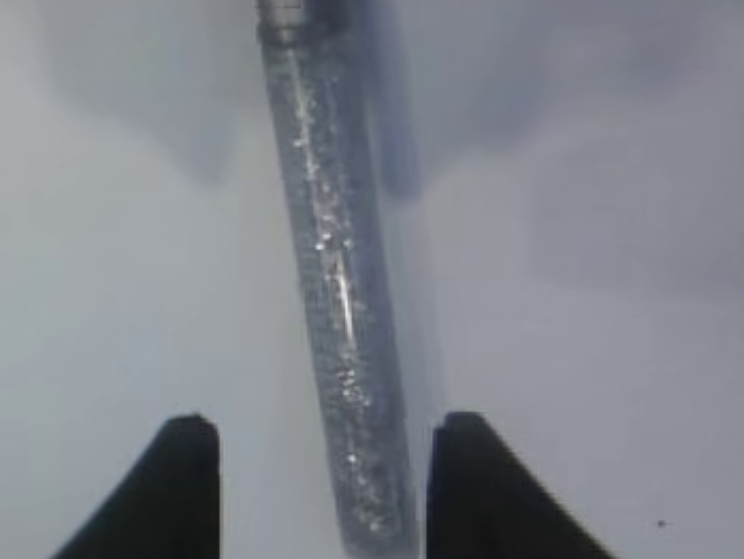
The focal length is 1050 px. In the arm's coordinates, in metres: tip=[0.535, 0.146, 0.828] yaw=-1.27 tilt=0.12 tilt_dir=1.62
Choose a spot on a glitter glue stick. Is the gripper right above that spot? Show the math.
Glitter glue stick: pixel (322, 203)
Spot straight below the gripper: (354, 304)
Error right in the image ≈ -0.005 m
Error up in the image ≈ 0.016 m
Image right, in the arm's axes = (cos(yaw), sin(yaw)) = (cos(-1.27), sin(-1.27)) = (0.296, -0.955)
Image up, in the arm's axes = (-sin(yaw), cos(yaw)) = (0.955, 0.296)
Move = error right × image right + error up × image up = -0.005 × (0.296, -0.955) + 0.016 × (0.955, 0.296) = (0.014, 0.010) m
Goal = tip + move = (0.535, 0.146) + (0.014, 0.010) = (0.549, 0.156) m
Length of the move = √(0.014² + 0.010²) = 0.017 m
Lined up (within 0.02 m)? 0.017 < 0.02, so yes
